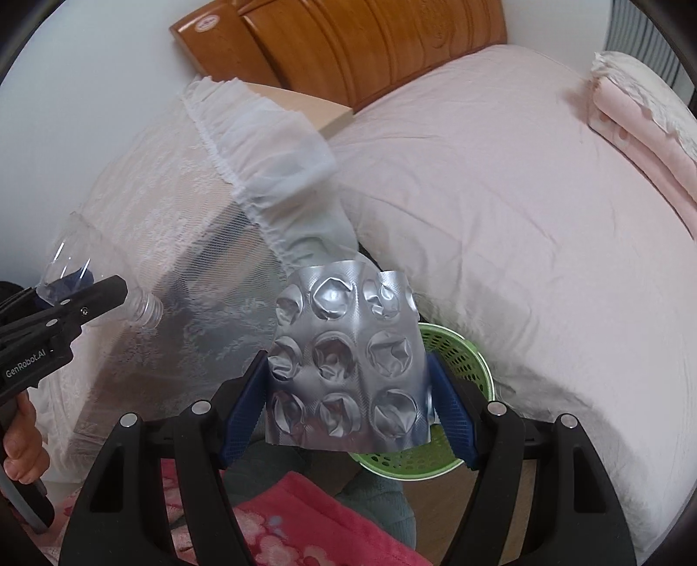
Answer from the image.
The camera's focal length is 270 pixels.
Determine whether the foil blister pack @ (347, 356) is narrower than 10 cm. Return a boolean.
True
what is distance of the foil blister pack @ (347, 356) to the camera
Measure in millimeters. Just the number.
97
